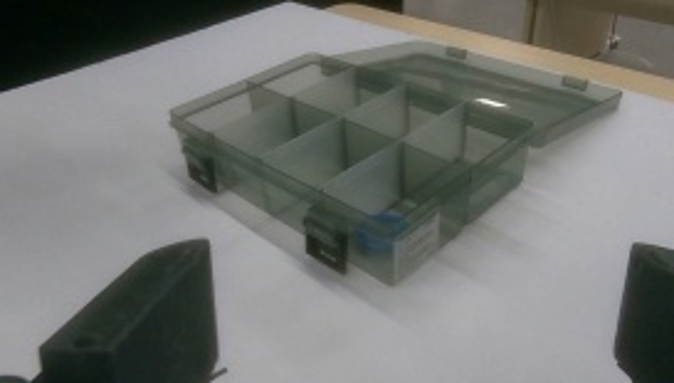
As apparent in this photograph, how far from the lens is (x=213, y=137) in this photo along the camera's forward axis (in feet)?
1.070

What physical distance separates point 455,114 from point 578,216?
0.096 metres

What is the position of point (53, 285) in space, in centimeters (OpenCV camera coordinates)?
(-15.1, 5.1, 29.2)

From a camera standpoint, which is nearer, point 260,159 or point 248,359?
point 248,359

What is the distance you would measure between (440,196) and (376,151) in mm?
73

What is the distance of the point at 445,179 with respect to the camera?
0.962ft

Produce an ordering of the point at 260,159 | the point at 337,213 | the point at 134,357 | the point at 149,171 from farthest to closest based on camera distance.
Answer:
1. the point at 149,171
2. the point at 260,159
3. the point at 337,213
4. the point at 134,357

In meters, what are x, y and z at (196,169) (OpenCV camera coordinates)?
(-0.089, -0.014, 0.351)

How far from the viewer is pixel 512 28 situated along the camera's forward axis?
241.8 centimetres

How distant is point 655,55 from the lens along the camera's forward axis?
2.044 metres

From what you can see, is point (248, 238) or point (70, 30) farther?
point (70, 30)

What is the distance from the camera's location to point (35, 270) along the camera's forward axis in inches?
11.96

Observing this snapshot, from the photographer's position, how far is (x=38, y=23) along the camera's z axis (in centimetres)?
69.3

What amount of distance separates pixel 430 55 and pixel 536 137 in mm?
210

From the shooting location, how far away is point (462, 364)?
22.6 cm

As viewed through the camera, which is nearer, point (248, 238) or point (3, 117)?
point (248, 238)

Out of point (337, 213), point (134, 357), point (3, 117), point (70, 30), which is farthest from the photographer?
point (70, 30)

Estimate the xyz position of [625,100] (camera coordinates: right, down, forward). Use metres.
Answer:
(0.228, -0.072, 0.416)

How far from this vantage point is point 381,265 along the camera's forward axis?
0.261 meters

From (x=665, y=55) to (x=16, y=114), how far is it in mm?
2243

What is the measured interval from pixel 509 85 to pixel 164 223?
29.6 centimetres

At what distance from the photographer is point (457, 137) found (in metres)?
0.346

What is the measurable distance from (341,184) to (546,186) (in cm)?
13.7
